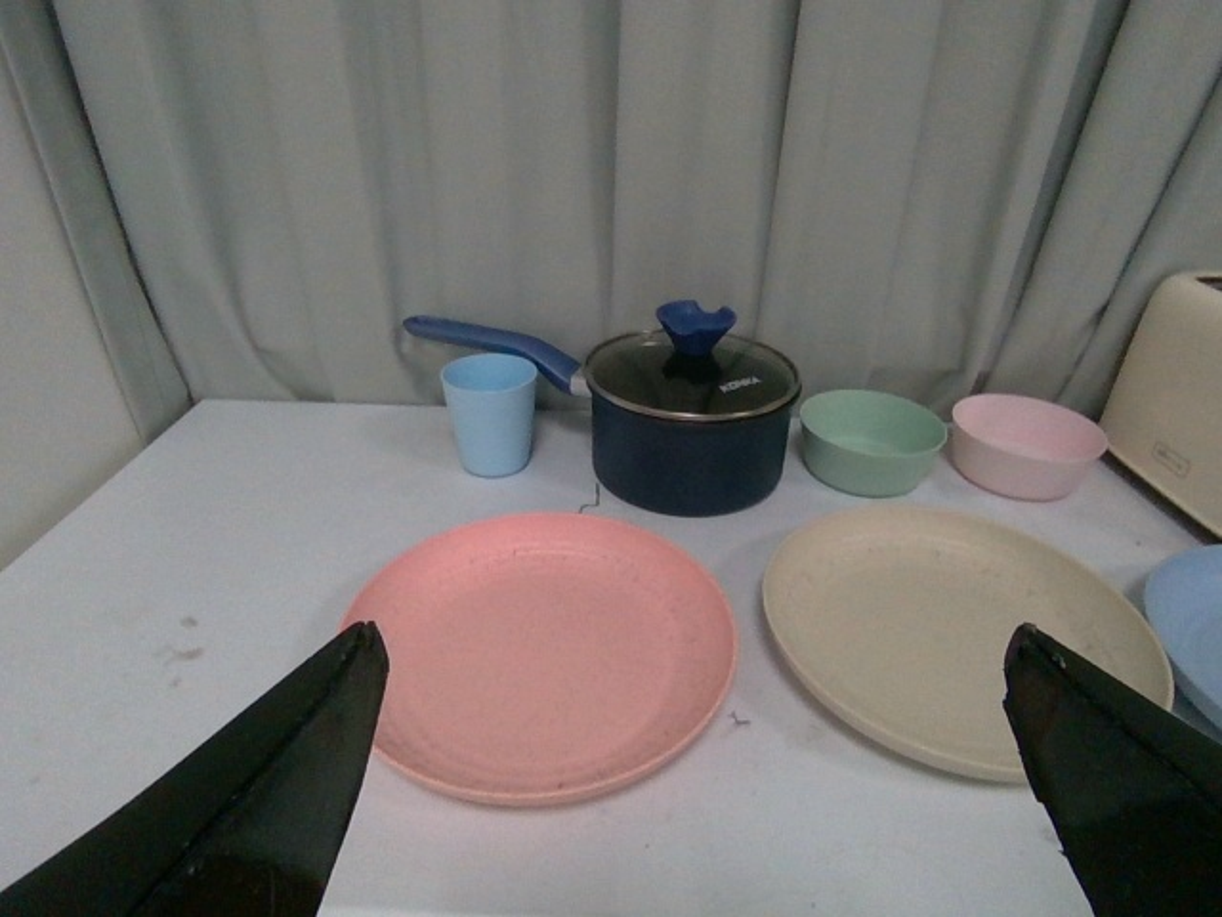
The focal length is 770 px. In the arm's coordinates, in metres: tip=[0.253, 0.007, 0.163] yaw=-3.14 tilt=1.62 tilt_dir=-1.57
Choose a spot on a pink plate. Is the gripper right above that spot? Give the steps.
Pink plate: pixel (562, 644)
Going straight down, the gripper lands: below the image
Offset right in the image ≈ -0.029 m
Offset up in the image ≈ 0.277 m
Image right, in the arm's axes = (cos(yaw), sin(yaw)) = (cos(-3.14), sin(-3.14)) = (-1.000, -0.002)
Image up, in the arm's axes = (-sin(yaw), cos(yaw)) = (0.002, -1.000)
Move = offset right · image right + offset up · image up = -0.029 · (-1.000, -0.002) + 0.277 · (0.002, -1.000) = (0.030, -0.277) m
Target = tip + move = (0.253, 0.007) + (0.030, -0.277) = (0.283, -0.270) m
Length of the move = √(0.030² + (-0.277)²) = 0.279 m
Lined up (within 0.02 m)? 0.279 ≥ 0.02, so no
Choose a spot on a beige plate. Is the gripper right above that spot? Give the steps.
Beige plate: pixel (892, 602)
Going straight down, the gripper lands: below the image
Offset right in the image ≈ 0.183 m
Offset up in the image ≈ 0.318 m
Image right, in the arm's axes = (cos(yaw), sin(yaw)) = (cos(-3.14), sin(-3.14)) = (-1.000, -0.002)
Image up, in the arm's axes = (-sin(yaw), cos(yaw)) = (0.002, -1.000)
Move = offset right · image right + offset up · image up = 0.183 · (-1.000, -0.002) + 0.318 · (0.002, -1.000) = (-0.182, -0.318) m
Target = tip + move = (0.253, 0.007) + (-0.182, -0.318) = (0.071, -0.311) m
Length of the move = √((-0.182)² + (-0.318)²) = 0.366 m
Lined up (within 0.02 m)? 0.366 ≥ 0.02, so no
